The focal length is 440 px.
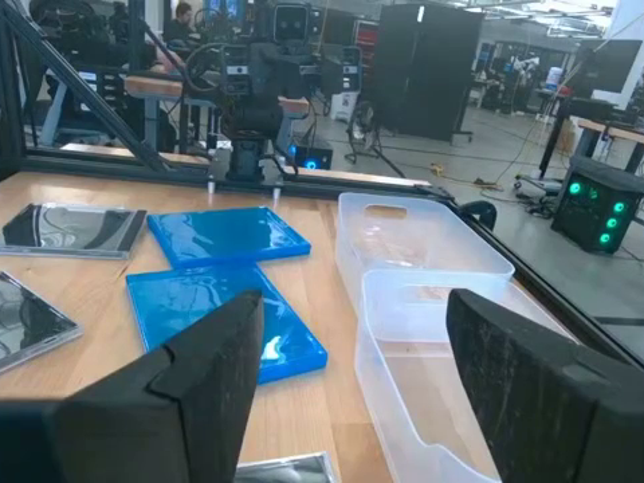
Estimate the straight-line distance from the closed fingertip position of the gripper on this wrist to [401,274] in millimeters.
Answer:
268

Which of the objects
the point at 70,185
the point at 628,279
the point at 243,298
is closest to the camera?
the point at 243,298

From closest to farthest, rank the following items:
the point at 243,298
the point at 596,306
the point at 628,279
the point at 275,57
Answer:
the point at 243,298 → the point at 275,57 → the point at 596,306 → the point at 628,279

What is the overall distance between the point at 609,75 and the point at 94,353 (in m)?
4.789

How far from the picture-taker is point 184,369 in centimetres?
6.5

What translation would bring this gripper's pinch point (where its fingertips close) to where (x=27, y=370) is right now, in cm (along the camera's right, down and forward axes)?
(-22.2, 7.5, 19.9)

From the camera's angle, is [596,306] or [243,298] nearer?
[243,298]

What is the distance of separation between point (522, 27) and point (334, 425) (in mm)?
5135

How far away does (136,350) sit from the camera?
13.59 inches

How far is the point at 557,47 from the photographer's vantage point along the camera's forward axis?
14.379 ft

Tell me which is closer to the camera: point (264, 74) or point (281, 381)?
point (281, 381)

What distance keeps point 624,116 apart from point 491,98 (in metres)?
1.523

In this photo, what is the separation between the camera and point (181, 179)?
715mm

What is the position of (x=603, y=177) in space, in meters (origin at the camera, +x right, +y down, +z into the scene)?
(2.158, -0.489, 3.320)

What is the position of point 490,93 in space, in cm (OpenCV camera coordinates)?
(183.7, -161.8, 472.6)

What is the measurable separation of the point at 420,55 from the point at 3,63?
4.714 metres

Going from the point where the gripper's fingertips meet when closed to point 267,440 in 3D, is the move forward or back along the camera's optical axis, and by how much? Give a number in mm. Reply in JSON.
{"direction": "forward", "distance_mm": 175}

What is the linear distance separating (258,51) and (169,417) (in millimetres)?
539

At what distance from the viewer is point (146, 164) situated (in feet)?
2.305

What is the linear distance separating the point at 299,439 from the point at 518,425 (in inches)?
9.37

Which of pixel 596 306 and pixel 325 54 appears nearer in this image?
pixel 325 54

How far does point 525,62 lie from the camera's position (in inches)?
177.79

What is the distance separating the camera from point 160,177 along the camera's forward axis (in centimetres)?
71.0

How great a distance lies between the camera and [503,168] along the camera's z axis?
479.9 centimetres

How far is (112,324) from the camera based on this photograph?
14.57 inches

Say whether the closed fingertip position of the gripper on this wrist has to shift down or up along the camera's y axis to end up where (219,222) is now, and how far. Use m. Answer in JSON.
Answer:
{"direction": "up", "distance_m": 0.044}

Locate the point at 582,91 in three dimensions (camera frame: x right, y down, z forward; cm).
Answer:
(250.3, -143.5, 414.1)
